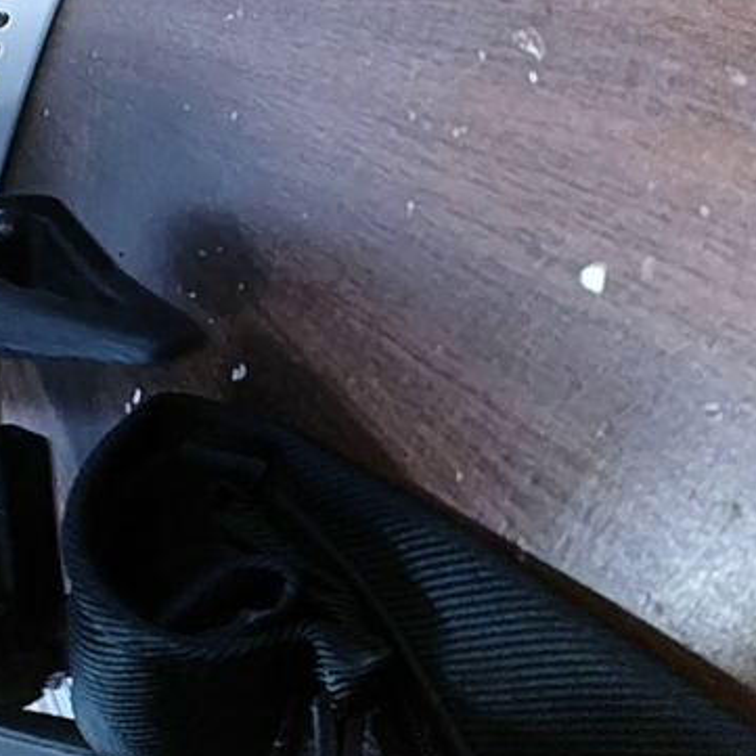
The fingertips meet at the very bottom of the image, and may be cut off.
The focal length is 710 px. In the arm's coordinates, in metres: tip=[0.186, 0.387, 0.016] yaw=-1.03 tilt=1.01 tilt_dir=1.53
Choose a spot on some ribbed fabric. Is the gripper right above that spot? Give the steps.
Ribbed fabric: pixel (252, 576)
Spot straight below the gripper: (342, 724)
Error right in the picture: about -0.005 m
Error up in the picture: about 0.023 m
Picture right, in the arm's axes = (cos(yaw), sin(yaw)) = (cos(-1.03), sin(-1.03)) = (0.515, -0.857)
Picture up, in the arm's axes = (-sin(yaw), cos(yaw)) = (0.857, 0.515)
Move = error right * picture right + error up * picture up = -0.005 * (0.515, -0.857) + 0.023 * (0.857, 0.515) = (0.017, 0.016) m
New position = tip + move = (0.186, 0.387) + (0.017, 0.016) = (0.203, 0.403) m
Length of the move = sqrt(0.017^2 + 0.016^2) = 0.023 m
Lined up (within 0.02 m)? 0.023 >= 0.02, so no
